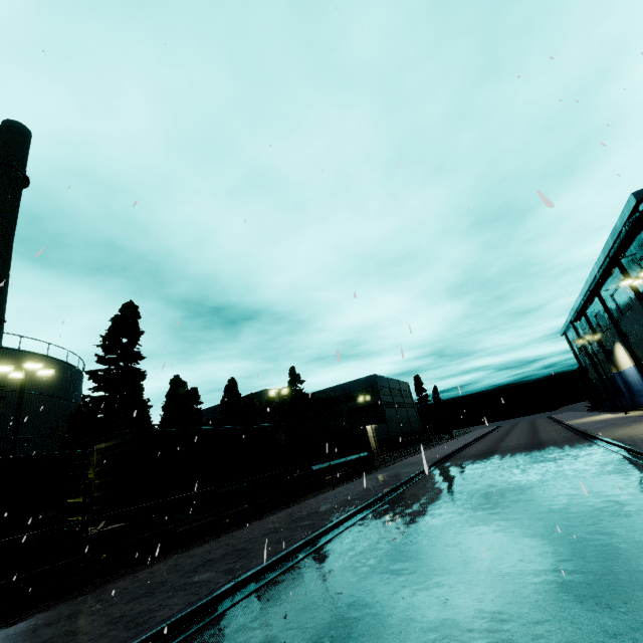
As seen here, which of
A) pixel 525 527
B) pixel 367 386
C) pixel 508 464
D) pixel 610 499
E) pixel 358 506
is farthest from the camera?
pixel 367 386

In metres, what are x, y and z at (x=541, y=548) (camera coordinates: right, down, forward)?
(4.93, 5.09, 7.22)

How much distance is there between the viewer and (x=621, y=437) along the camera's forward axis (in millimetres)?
19672

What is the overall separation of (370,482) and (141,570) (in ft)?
48.2

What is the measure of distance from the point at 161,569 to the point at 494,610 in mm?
10635

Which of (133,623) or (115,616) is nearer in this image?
(133,623)

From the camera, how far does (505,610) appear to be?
5191 mm

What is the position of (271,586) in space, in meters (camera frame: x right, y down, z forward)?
(-1.27, 6.74, 8.18)

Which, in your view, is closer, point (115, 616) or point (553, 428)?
point (115, 616)

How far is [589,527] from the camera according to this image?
7789 millimetres

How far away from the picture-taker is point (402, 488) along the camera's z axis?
1852 centimetres

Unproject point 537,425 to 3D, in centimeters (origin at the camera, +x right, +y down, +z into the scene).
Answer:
(3729, 1799, 5562)

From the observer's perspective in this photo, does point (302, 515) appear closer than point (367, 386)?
Yes

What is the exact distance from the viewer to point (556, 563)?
640cm

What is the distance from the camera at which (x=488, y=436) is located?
52281 mm

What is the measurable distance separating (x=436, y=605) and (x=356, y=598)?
1.72 metres

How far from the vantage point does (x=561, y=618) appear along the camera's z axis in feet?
15.5

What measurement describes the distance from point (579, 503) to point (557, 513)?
114 cm

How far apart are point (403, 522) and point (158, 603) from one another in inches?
310

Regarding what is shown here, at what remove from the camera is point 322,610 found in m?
6.41

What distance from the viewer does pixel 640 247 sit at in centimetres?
2742

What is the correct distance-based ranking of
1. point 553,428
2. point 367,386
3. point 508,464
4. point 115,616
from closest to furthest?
1. point 115,616
2. point 508,464
3. point 553,428
4. point 367,386

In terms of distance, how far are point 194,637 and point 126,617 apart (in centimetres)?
222
